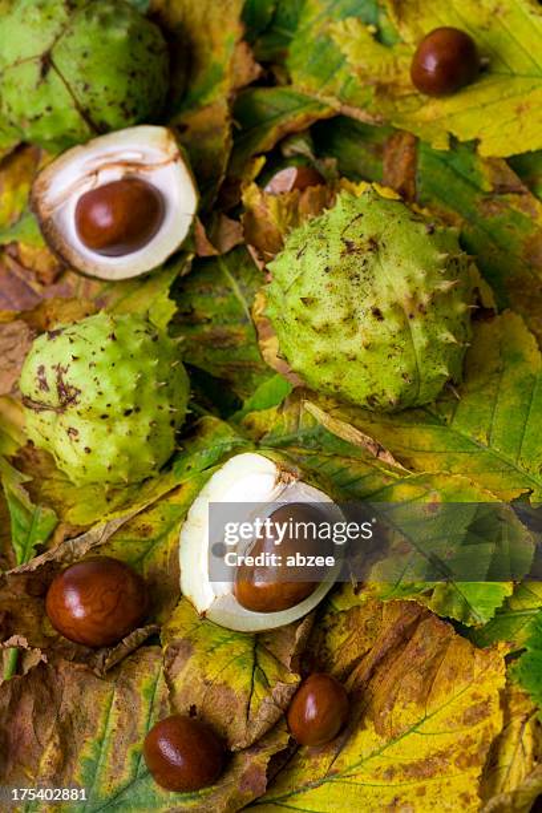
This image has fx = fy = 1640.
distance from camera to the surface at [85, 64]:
497 mm
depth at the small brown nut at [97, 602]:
453 mm
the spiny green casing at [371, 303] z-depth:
439 mm
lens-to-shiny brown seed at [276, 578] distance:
443 mm
